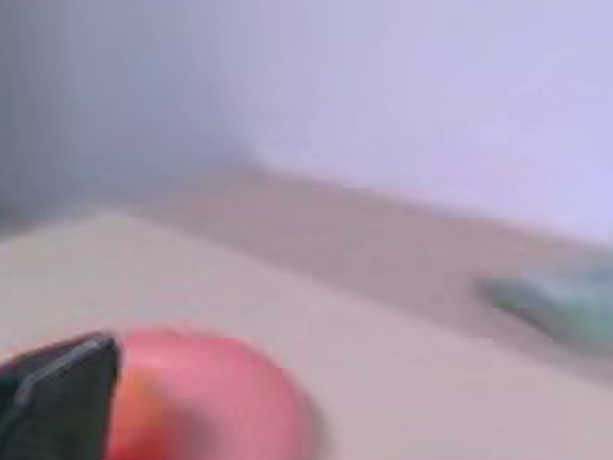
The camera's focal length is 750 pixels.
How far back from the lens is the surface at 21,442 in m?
0.07
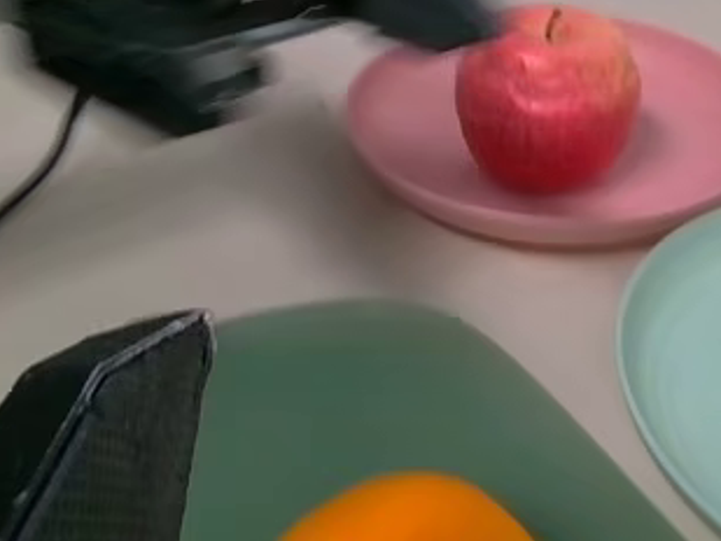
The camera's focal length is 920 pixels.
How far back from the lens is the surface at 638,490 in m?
0.27
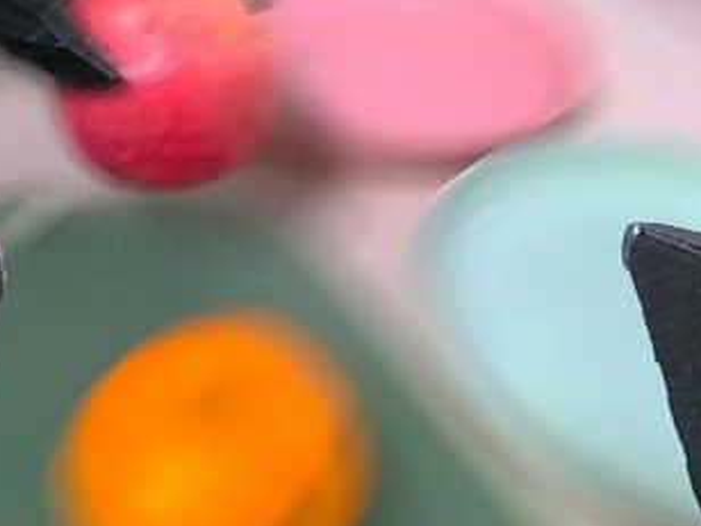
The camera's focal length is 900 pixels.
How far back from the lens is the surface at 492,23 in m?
0.52
